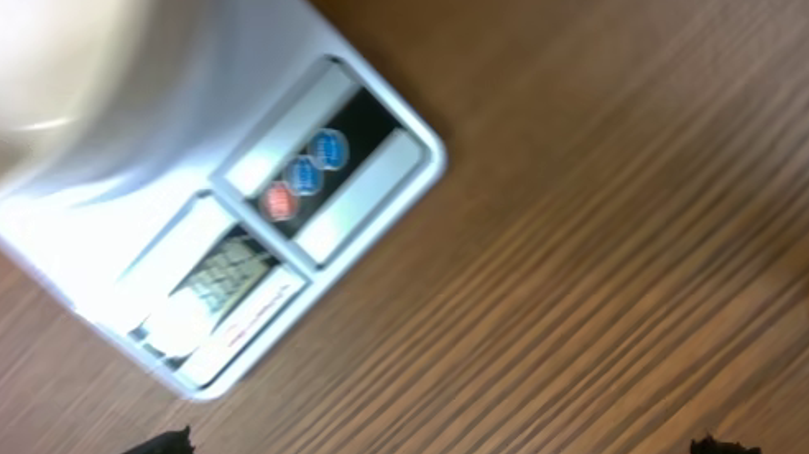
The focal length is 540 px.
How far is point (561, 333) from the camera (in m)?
0.246
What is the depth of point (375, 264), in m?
0.240
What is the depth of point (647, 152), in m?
0.237
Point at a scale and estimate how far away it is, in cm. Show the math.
Position in the image: (198, 259)
Opposite edges: (91, 324), (351, 47)
Size in pixels = √((351 − 91)² + (324 − 47)²) = 380 px
Physical size ≈ 15.5 cm
Distance = focal length × physical size / size in pixels = 540 × 15.5 / 380 = 22.0 cm
